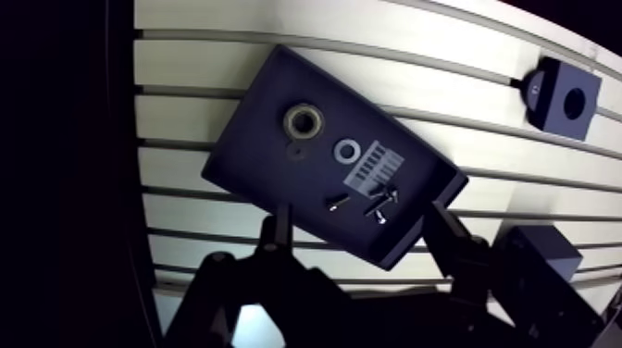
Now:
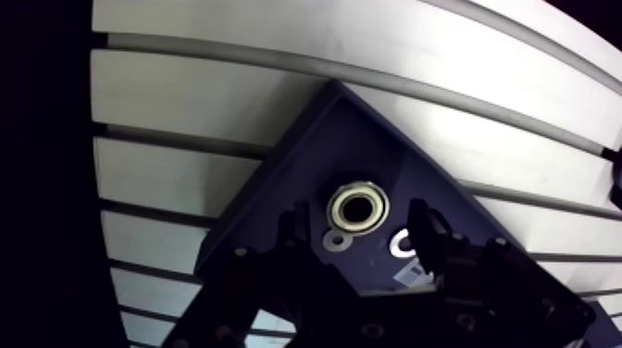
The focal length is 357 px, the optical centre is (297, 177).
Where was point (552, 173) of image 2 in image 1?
[459, 98]
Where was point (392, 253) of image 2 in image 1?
[337, 160]
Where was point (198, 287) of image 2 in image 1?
[206, 202]
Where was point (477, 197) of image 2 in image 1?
[398, 119]
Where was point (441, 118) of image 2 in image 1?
[356, 63]
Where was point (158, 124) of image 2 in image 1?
[177, 82]
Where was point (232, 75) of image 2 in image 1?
[220, 48]
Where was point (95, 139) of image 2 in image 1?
[136, 96]
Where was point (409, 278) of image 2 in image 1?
[356, 183]
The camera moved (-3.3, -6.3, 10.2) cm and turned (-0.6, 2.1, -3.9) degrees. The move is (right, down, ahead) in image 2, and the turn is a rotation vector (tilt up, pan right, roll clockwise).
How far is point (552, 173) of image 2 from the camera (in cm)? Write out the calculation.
In image 1: (459, 98)
Lens distortion: too large to triangulate
Depth by eye ≈ 20.0 cm
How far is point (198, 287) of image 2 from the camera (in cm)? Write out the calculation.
In image 1: (206, 202)
Lens distortion: too large to triangulate
Depth by eye ≈ 23.3 cm
